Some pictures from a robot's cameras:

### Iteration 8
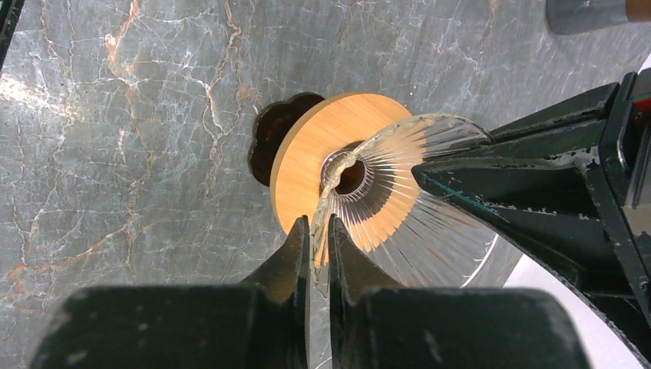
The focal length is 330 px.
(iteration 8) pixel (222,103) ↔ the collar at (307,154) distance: 4.0 inches

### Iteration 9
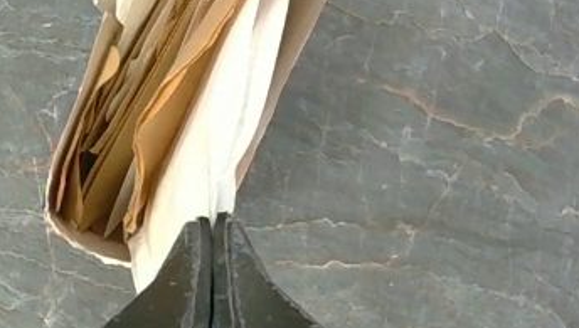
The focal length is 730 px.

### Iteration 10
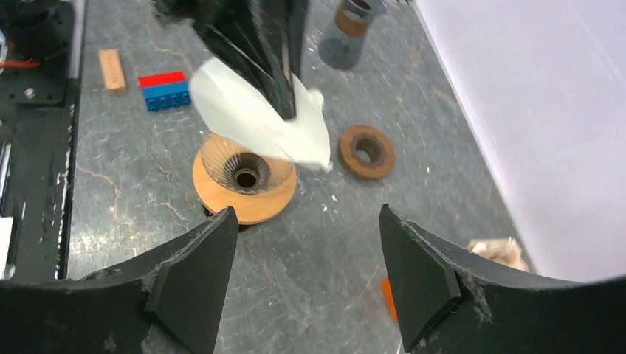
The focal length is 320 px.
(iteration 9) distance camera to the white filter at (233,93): 6.6 inches
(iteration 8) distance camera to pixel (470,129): 5.7 inches
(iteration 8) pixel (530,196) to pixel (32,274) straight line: 12.7 inches
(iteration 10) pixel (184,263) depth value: 3.4 inches
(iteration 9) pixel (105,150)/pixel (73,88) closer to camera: Pixel (105,150)
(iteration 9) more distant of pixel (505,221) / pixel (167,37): Pixel (505,221)
